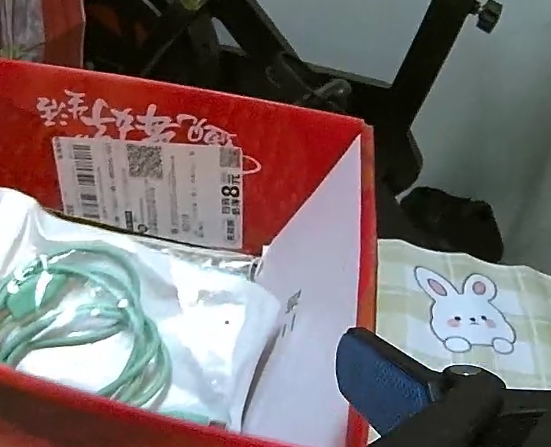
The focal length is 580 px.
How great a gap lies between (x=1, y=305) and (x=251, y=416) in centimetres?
12.1

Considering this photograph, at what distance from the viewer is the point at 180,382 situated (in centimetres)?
24.4

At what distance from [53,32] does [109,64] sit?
196 mm

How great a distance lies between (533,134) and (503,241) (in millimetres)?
261

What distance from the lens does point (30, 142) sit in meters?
0.376

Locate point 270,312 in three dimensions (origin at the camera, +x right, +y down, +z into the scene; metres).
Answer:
(-0.002, 0.041, 0.271)

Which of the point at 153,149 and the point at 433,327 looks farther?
the point at 433,327

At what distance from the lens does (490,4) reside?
2.664ft

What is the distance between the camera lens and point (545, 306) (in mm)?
440

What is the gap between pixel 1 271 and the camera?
0.242 meters

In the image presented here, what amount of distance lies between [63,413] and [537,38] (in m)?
1.159

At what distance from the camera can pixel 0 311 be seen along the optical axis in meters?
0.238

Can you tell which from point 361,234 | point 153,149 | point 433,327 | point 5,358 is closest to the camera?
point 5,358

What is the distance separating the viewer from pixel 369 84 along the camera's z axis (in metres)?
0.961

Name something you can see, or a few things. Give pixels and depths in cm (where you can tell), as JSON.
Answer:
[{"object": "red cardboard box", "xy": [323, 149], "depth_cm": 35.5}, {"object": "coiled green cable", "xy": [87, 314]}, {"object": "black exercise bike", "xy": [247, 4], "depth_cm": 96.7}]

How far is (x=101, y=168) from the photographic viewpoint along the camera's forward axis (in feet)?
1.244

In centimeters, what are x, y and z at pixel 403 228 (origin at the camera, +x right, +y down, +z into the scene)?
(23.9, 1.1, 107.7)

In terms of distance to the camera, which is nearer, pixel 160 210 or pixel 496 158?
pixel 160 210
